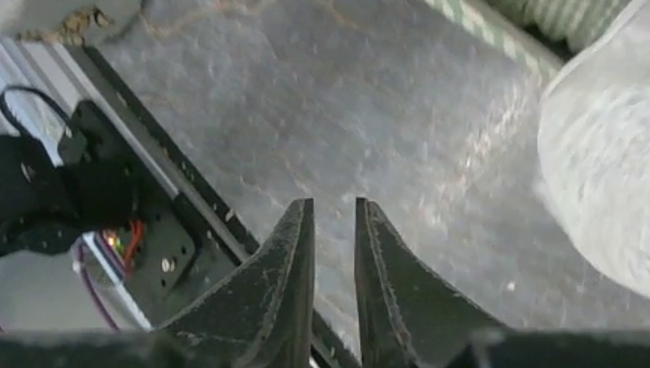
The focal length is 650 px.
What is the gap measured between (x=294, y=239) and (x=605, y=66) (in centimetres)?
15.7

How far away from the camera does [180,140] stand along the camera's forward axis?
556mm

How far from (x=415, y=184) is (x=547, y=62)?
137 millimetres

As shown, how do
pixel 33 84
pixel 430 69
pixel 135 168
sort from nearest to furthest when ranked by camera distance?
pixel 430 69 → pixel 135 168 → pixel 33 84

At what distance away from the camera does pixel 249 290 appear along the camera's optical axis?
0.310 feet

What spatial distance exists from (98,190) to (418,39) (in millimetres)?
294

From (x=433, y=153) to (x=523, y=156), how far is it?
0.060 m

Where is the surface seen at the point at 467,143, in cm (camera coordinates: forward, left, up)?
(40.6, -9.0, 2.6)

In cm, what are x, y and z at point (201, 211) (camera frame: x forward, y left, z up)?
(54.6, 10.2, -2.2)

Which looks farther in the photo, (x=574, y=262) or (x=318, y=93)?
(x=318, y=93)

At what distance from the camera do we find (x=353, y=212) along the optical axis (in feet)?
1.511

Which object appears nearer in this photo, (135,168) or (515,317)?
(515,317)

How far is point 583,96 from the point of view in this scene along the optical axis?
0.238 metres

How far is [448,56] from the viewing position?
1.337ft

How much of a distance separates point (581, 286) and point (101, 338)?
0.378m

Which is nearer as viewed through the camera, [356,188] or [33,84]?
[356,188]

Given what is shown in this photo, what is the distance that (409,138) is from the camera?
1.410ft

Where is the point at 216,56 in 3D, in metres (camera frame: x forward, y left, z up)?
(0.522, 0.087, 0.104)

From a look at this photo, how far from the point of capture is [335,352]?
0.483 meters

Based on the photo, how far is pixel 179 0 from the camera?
21.35 inches

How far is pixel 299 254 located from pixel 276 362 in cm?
4.1

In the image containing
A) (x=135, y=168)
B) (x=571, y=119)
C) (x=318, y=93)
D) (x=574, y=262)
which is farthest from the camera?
(x=135, y=168)

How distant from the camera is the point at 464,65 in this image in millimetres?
402
